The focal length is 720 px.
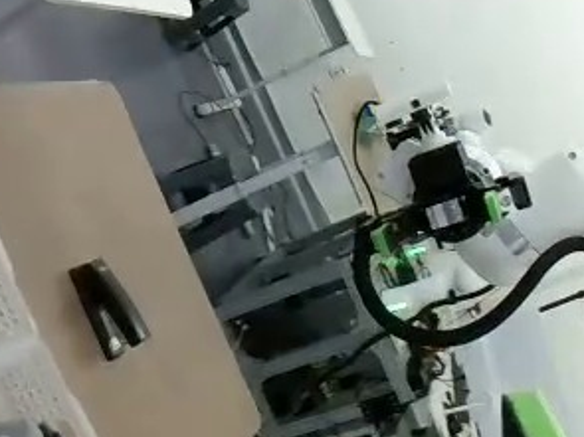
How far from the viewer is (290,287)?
2589 mm

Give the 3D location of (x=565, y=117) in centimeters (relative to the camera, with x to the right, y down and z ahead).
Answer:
(151.9, -56.6, 378.0)

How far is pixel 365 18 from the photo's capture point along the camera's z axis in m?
3.925

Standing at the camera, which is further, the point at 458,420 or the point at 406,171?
the point at 458,420

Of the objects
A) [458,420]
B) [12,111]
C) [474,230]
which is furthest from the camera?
[458,420]

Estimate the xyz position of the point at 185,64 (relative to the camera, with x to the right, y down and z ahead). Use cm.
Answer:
(-53.3, -77.7, 352.3)

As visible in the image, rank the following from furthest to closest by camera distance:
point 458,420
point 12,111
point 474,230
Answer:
point 458,420 > point 12,111 > point 474,230

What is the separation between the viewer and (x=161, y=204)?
1028 mm

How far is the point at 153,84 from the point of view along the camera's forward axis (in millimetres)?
3118

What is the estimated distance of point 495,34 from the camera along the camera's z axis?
376.7 cm

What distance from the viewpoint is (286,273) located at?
9.061 ft

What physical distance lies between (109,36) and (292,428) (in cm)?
176.1

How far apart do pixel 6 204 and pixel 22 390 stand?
21.0 centimetres

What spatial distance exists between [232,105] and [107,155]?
2689 mm

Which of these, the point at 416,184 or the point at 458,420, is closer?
the point at 416,184

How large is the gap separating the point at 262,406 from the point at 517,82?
90.37 inches

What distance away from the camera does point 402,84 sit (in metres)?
3.971

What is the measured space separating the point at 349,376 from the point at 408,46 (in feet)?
6.458

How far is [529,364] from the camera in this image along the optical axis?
2595 mm

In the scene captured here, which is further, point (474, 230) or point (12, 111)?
point (12, 111)

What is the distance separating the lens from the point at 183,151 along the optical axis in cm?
314.3

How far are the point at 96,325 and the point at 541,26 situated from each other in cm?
351.3

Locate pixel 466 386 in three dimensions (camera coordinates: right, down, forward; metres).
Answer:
(0.689, 0.659, 2.722)
